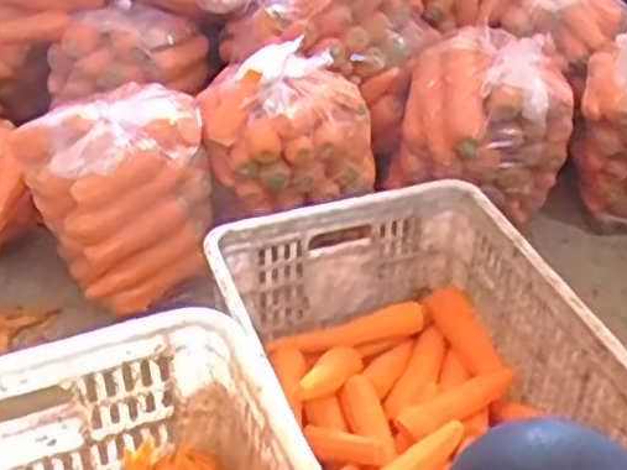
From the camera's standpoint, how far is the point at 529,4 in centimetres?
163.4

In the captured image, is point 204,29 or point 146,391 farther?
point 204,29

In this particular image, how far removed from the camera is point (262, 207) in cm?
128.8

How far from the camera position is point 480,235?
3.493 ft

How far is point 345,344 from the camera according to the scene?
44.38 inches

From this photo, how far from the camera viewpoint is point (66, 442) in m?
0.841

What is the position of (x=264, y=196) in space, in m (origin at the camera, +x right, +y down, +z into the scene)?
(-0.073, -0.058, 1.278)

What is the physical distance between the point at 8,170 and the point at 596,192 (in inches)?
37.11

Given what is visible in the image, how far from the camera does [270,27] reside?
4.713 ft

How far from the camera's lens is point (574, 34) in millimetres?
1534

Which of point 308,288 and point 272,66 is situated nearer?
point 308,288

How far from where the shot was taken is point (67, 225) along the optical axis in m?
1.199

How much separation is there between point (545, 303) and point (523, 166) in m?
0.480

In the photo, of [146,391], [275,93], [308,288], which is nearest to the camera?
[146,391]

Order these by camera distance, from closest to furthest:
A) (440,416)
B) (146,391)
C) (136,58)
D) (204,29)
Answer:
1. (146,391)
2. (440,416)
3. (136,58)
4. (204,29)

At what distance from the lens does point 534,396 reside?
39.85 inches

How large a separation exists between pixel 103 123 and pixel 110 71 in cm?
27.8

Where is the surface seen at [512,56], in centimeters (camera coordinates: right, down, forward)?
(30.1, -27.0, 130.5)

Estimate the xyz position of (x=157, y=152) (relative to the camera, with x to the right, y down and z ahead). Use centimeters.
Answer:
(-20.7, -10.9, 115.1)

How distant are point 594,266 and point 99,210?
81.6cm

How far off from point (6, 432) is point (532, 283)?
57.7 centimetres

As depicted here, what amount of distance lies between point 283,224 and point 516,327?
30.6 centimetres

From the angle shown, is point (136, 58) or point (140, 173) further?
point (136, 58)
